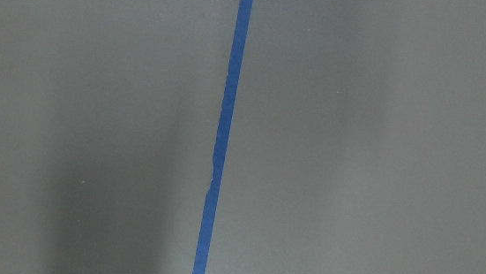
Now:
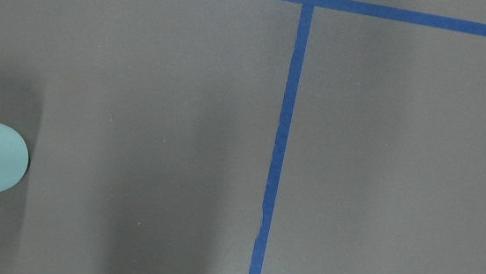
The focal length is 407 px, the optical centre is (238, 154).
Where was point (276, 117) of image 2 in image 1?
[225, 66]
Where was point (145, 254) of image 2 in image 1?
[90, 213]
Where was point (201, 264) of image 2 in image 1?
[150, 222]
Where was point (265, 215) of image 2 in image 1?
[215, 168]
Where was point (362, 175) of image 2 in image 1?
[314, 125]
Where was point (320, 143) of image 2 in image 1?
[271, 93]
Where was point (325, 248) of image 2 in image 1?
[277, 201]
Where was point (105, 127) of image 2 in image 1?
[42, 80]
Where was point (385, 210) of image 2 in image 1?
[338, 160]
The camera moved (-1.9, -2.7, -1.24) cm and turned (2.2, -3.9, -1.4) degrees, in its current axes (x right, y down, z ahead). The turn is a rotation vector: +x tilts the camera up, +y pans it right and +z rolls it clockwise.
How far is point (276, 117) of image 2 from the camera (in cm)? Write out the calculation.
In image 1: (225, 66)
Lens distortion: small
Corrected for the turn = (225, 66) rotated by (-2.2, 3.9, 1.4) degrees = (255, 82)
Disparity in y = 82 - 117 = -35 px
Pixels from centre = 82 - 154 = -72 px
Depth = (focal length * move down - pixels from centre * move ahead) / disparity = (407 * (-2.7) - (-72) * (-1.24)) / (-35) = (-1098.9 - 89.28) / (-35) = -1188.18 / (-35) = 33.9 cm
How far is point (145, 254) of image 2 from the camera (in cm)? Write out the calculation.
In image 1: (90, 213)
Lens distortion: small
Corrected for the turn = (90, 213) rotated by (-2.2, 3.9, 1.4) degrees = (118, 224)
Disparity in y = 224 - 254 = -30 px
Pixels from centre = 224 - 154 = 70 px
Depth = (focal length * move down - pixels from centre * move ahead) / disparity = (407 * (-2.7) - 70 * (-1.24)) / (-30) = (-1098.9 - (-86.8)) / (-30) = -1012.1 / (-30) = 33.7 cm
